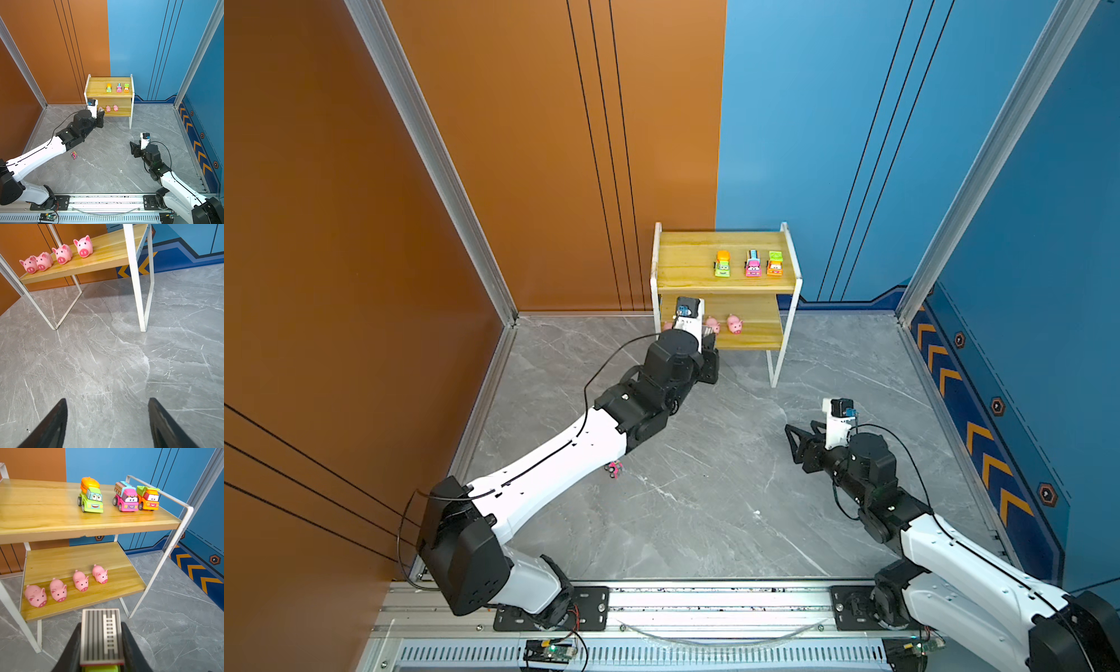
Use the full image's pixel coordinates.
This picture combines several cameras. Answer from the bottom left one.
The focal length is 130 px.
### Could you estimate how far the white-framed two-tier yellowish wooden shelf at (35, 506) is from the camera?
~17.2 centimeters

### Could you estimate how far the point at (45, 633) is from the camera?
~35.4 centimeters

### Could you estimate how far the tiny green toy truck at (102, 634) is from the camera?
~7.8 centimeters

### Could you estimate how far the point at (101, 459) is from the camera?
~37.6 centimeters

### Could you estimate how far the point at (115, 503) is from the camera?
~22.0 centimeters

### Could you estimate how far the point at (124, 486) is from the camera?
~19.9 centimeters

